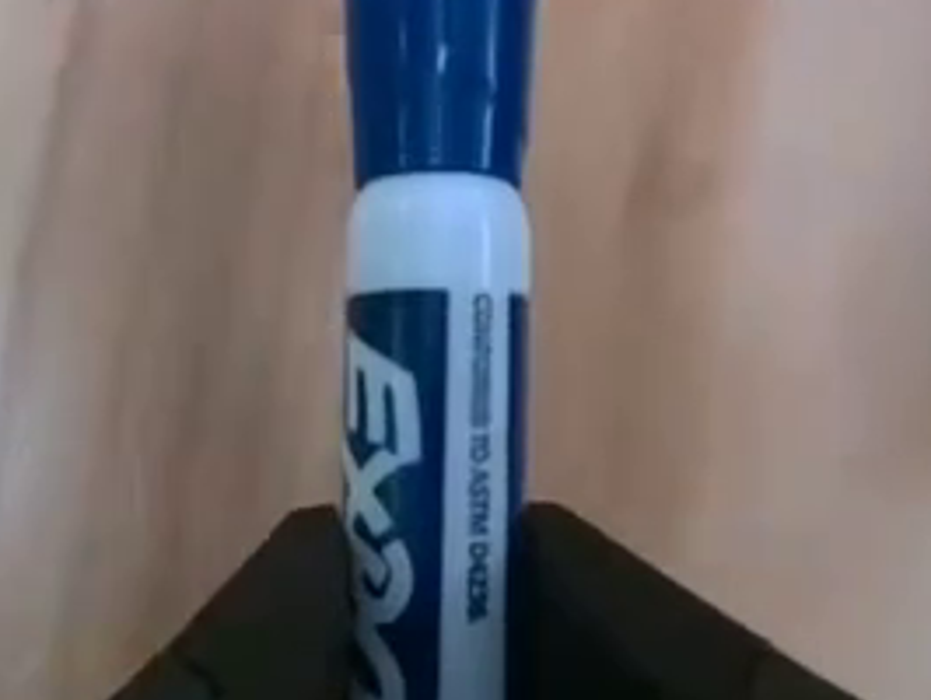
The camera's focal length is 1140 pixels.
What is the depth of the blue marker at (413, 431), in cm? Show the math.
Physical size ≈ 1.4 cm
Edges: (346, 431), (521, 433)
Size in pixels = √((521 − 346)² + (433 − 431)²) = 175 px
Depth = focal length × physical size ÷ size in pixels = 1140 × 1.4 ÷ 175 = 9.1 cm
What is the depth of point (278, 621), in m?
0.079
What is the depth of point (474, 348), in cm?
8.9
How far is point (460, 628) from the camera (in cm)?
8.7
